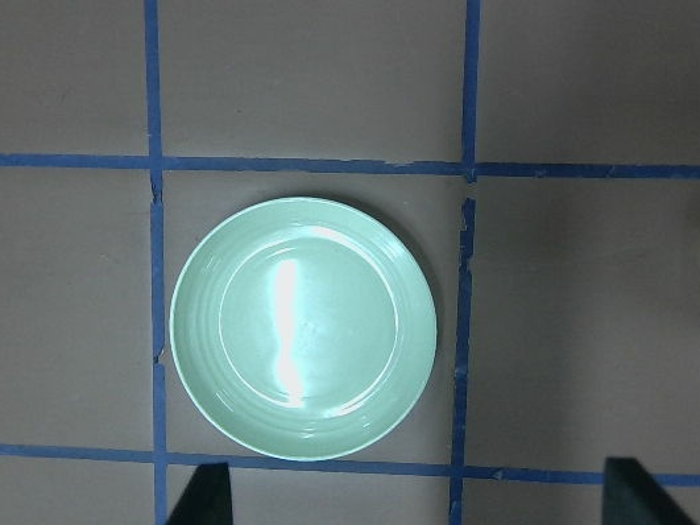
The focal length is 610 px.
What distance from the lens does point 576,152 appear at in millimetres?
449

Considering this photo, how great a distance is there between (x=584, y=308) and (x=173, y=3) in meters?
0.389

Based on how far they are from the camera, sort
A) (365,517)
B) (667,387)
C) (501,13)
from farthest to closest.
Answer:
(365,517)
(667,387)
(501,13)

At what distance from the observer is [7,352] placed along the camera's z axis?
0.510 metres

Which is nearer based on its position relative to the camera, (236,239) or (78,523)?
(236,239)

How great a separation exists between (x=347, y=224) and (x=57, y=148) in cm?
23.6

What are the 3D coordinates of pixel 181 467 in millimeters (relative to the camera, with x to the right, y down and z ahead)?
(-139, 170, 512)

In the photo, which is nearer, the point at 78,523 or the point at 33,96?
the point at 33,96

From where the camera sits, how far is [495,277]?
0.468 m

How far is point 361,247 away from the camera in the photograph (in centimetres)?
46.1

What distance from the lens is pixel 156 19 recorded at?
1.510ft

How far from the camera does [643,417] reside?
18.70 inches

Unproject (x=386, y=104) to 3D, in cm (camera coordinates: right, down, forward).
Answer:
(2.8, -11.8, 45.5)

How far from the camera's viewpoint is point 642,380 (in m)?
0.471

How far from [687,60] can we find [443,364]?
0.949 ft

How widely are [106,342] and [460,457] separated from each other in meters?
0.301

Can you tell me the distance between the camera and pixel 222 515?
143mm

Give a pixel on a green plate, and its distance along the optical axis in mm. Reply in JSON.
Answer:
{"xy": [302, 329], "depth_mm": 479}
